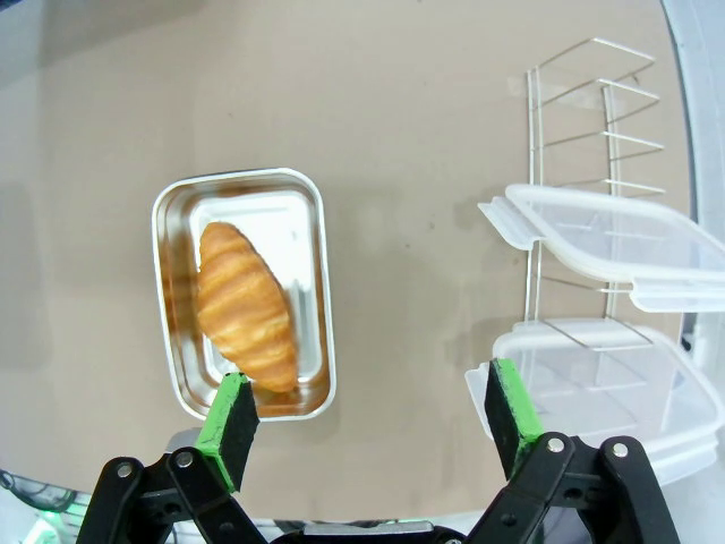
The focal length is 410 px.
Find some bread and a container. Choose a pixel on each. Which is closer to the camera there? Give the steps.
Bread: pixel (245, 317), depth ≈ 29.6 cm
Container: pixel (273, 204), depth ≈ 32.7 cm
Depths: 29.6 < 32.7
Answer: bread
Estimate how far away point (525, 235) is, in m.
0.216
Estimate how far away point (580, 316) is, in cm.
35.6
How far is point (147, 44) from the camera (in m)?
0.301
